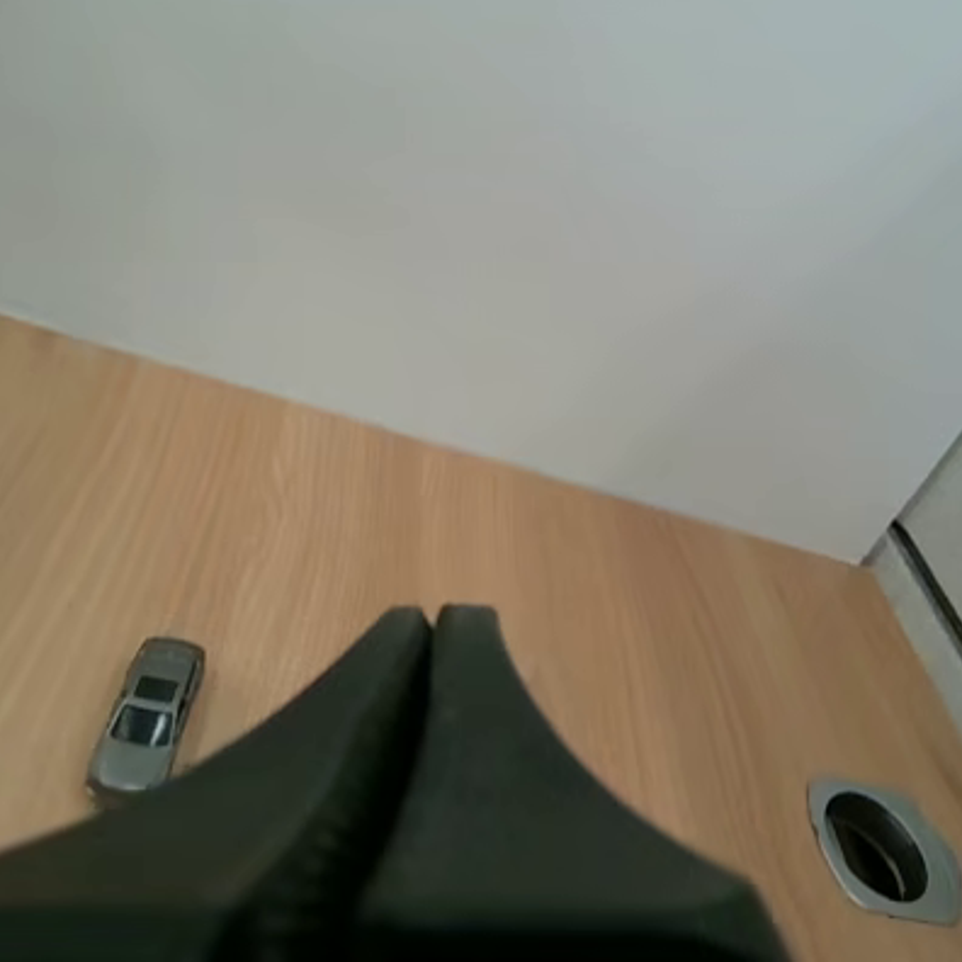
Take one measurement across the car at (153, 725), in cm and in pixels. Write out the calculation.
True span ≈ 2.6 cm
Edge pixels: (112, 708), (181, 737)
Span in the image = √((181 − 112)² + (737 − 708)²) = 75 px
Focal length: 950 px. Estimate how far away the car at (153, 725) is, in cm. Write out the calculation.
Depth = focal length × true span / span in the image = 950 × 2.6 / 75 = 32.9 cm
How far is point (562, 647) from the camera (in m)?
0.482
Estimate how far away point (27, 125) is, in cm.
45.1
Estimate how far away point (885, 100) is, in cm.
48.7
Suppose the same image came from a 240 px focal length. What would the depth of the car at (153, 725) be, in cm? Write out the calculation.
Depth = focal length × true span / span in the image = 240 × 2.6 / 75 = 8.3 cm
